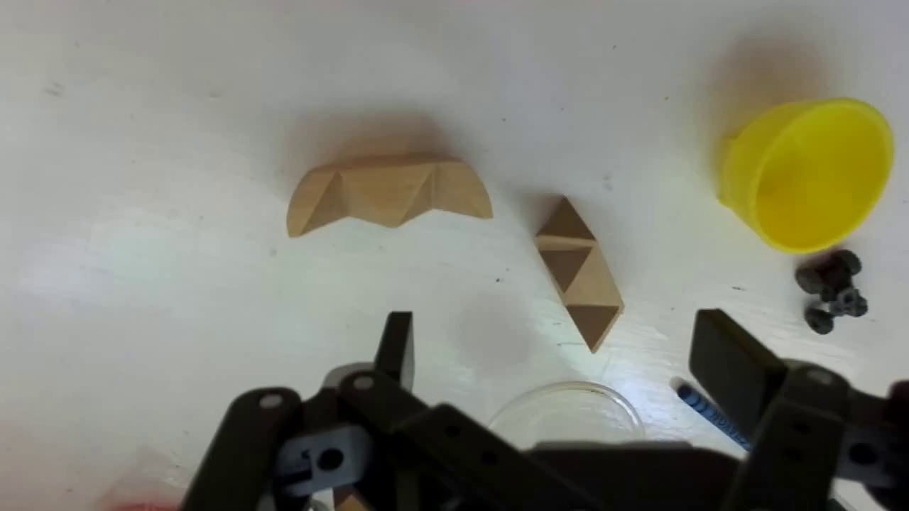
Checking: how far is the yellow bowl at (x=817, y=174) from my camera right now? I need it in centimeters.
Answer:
That's 21.6 cm.
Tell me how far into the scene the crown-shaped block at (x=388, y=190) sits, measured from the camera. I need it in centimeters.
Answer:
Estimated at 18.0 cm.
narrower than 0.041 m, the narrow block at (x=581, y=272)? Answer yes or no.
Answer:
Yes.
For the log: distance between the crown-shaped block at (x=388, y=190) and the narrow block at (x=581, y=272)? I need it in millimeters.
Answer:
Best guess: 80 mm.
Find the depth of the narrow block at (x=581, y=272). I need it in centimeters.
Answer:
Around 20.1 cm.
